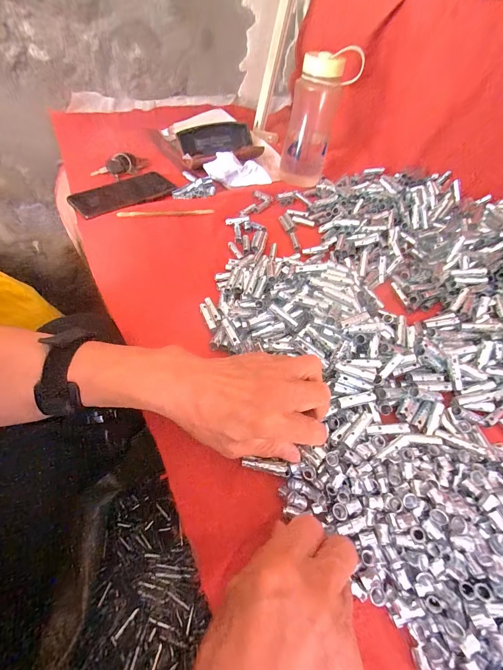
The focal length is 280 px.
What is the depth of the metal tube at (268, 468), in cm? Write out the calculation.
Edge pixels: (241, 460), (290, 472)
True span ≈ 4.4 cm
Span in pixels = √((290 - 241)² + (472 - 460)²) = 50 px
Distance from the camera = focal length · true span / span in pixels = 280 · 4.4 / 50 = 24.6 cm
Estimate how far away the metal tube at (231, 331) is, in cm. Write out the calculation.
Edge pixels: (223, 318), (237, 345)
True span ≈ 3.4 cm
Span in pixels = √((237 - 223)² + (345 - 318)²) = 30 px
Distance from the camera = focal length · true span / span in pixels = 280 · 3.4 / 30 = 31.7 cm
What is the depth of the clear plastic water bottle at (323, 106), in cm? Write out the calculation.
Edge pixels: (349, 45), (301, 187)
True span ≈ 27.5 cm
Span in pixels = √((349 - 301)² + (187 - 45)²) = 150 px
Distance from the camera = focal length · true span / span in pixels = 280 · 27.5 / 150 = 51.3 cm
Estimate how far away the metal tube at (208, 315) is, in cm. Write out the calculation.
Edge pixels: (201, 303), (214, 329)
True span ≈ 3.6 cm
Span in pixels = √((214 - 201)² + (329 - 303)²) = 29 px
Distance from the camera = focal length · true span / span in pixels = 280 · 3.6 / 29 = 34.8 cm
